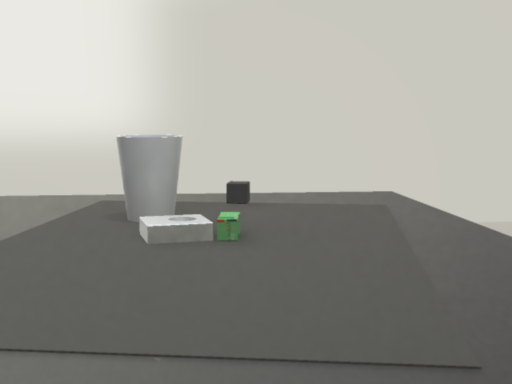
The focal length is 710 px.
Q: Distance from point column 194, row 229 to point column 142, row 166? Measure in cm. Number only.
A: 14.1
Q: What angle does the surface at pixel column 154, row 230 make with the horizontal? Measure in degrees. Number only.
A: 90
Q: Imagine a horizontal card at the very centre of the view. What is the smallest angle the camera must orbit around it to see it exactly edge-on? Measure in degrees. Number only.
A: 7
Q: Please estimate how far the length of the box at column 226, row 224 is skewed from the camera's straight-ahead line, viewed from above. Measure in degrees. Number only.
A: 1
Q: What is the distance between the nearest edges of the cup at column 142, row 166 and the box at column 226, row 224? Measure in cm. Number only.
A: 9.7
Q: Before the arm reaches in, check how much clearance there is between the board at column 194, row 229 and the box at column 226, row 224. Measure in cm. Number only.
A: 0.4
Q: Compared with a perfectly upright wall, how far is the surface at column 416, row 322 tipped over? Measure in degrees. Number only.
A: 90
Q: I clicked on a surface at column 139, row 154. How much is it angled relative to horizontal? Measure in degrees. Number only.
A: 83
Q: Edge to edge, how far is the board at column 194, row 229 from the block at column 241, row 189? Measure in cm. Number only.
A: 22.2
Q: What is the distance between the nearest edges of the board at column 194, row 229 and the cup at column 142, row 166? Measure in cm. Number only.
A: 7.0
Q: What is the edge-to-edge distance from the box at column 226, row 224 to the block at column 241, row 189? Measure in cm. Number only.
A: 22.6
